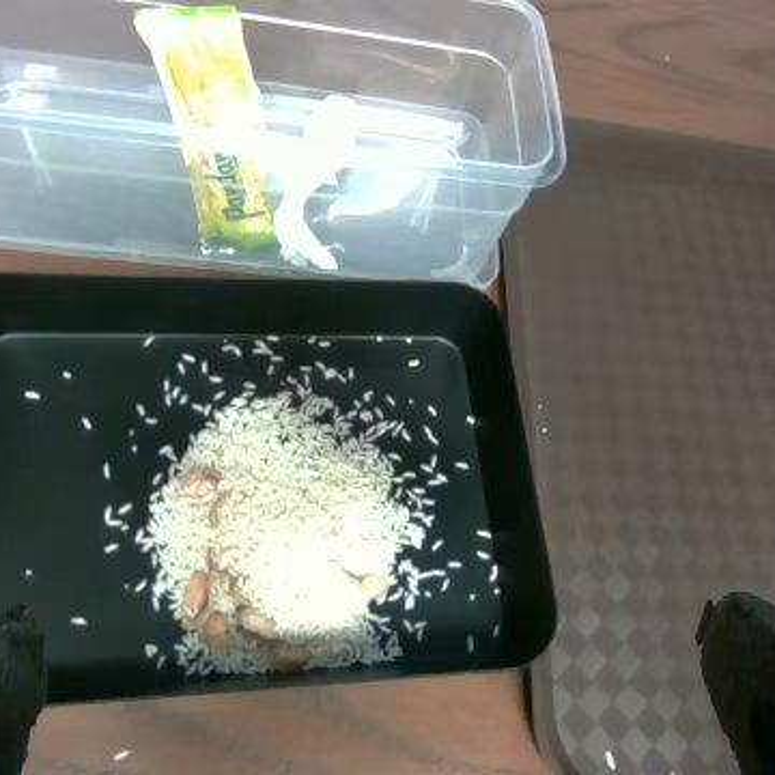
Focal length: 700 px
The gap from the gripper tips to the black tray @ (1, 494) is around 10.9in.
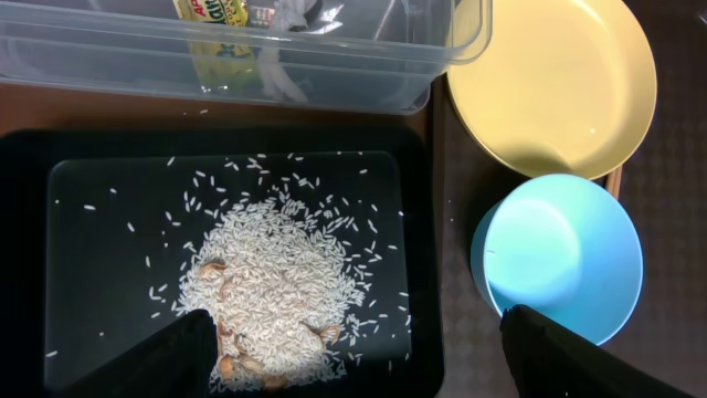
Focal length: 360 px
The gap from the gripper tips to the black tray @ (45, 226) is around 10.0in.
